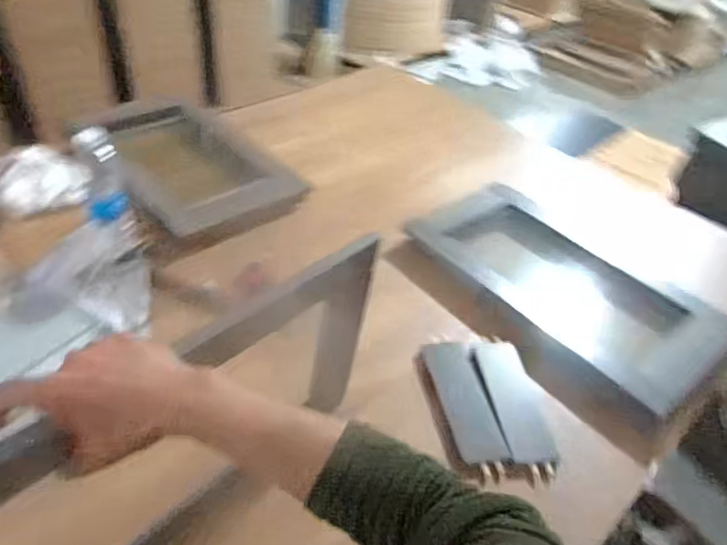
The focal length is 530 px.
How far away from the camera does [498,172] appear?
1.73 m

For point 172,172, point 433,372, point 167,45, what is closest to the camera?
point 433,372

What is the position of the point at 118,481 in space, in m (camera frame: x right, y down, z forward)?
(-0.295, 0.252, 0.639)

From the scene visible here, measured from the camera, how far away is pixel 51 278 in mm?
838

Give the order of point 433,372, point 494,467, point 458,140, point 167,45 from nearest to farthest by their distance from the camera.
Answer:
point 494,467
point 433,372
point 458,140
point 167,45

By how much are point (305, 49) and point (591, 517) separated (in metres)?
2.60

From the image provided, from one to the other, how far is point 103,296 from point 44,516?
1.157 feet

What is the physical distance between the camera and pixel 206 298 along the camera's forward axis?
85.7 cm

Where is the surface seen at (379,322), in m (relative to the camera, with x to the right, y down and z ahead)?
(0.025, 0.079, 0.835)

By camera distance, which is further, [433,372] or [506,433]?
[433,372]

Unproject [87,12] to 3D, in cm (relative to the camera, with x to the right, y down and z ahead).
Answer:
(-98.5, -92.9, 189.1)

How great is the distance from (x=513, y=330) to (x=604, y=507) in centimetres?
34.0

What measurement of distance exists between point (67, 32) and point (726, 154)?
7.348ft

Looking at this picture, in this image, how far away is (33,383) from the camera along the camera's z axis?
1.137 feet

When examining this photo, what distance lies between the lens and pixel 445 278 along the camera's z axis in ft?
3.34

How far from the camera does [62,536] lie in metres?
0.58

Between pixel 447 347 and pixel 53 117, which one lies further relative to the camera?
pixel 53 117

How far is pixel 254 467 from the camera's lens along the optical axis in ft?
1.27

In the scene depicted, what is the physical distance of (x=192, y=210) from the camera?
39.63 inches

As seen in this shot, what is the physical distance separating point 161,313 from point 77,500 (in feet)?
0.99

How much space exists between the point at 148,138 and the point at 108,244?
24.8cm

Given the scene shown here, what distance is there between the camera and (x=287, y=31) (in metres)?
2.63

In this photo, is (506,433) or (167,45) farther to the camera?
(167,45)
